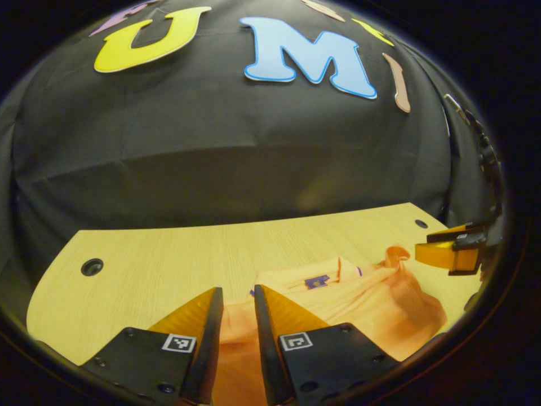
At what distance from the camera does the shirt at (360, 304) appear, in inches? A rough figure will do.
Somewhere near 8 in.

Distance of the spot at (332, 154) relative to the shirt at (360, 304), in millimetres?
Estimated: 402 mm.

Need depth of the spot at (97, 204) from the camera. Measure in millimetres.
317 mm from the camera.

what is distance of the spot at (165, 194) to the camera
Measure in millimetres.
Roughly 375 mm.

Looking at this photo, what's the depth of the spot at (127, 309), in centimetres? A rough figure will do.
Around 15 cm.

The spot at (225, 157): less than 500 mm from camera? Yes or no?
yes

